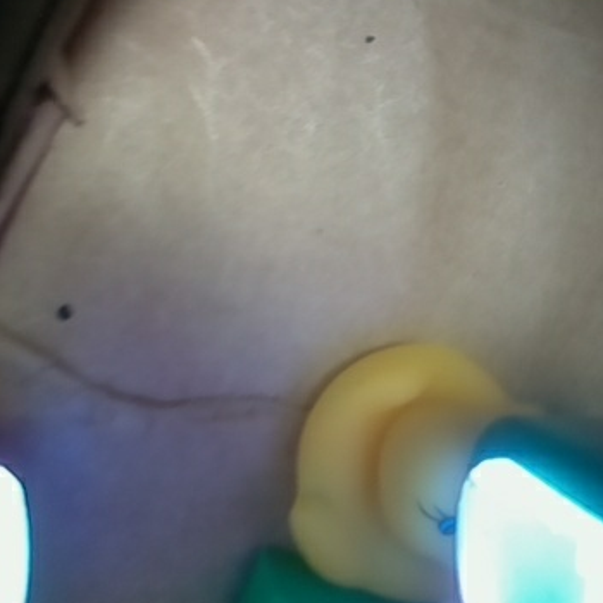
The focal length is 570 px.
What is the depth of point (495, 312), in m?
0.079
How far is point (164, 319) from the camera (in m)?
0.077
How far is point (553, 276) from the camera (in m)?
0.079
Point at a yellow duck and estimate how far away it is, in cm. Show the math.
Location: (393, 428)
Endpoints: (352, 586), (436, 346)
Apparent size = √((436 - 352)² + (586 - 346)²) = 254 px
Physical size ≈ 3.3 cm
Distance from the camera = focal length · physical size / apparent size = 570 · 3.3 / 254 = 7.4 cm
